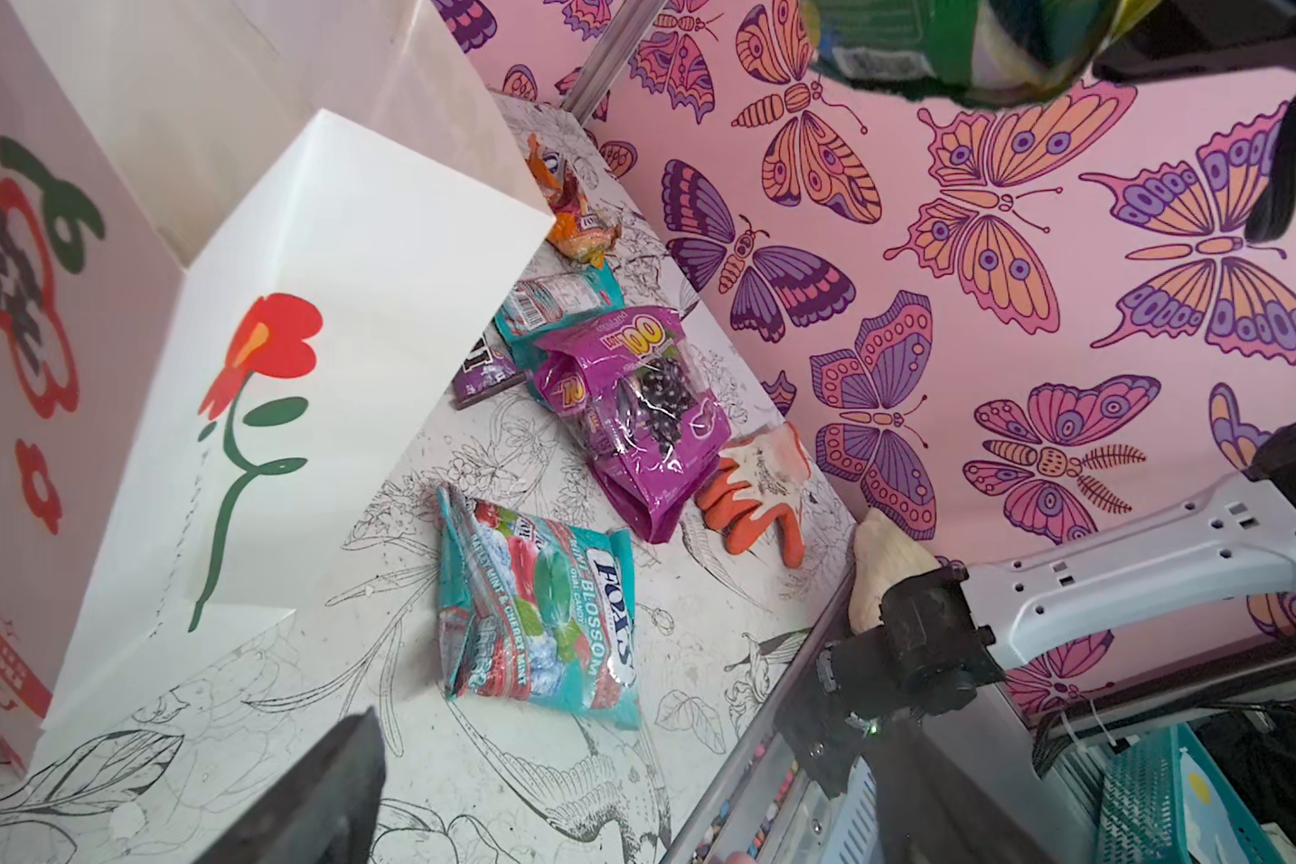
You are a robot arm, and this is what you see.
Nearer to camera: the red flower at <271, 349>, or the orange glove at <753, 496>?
the red flower
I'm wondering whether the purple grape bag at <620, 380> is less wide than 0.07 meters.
no
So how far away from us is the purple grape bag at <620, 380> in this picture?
48 centimeters
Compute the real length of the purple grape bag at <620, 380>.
16 centimeters
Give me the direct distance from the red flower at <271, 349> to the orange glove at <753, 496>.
50 centimeters
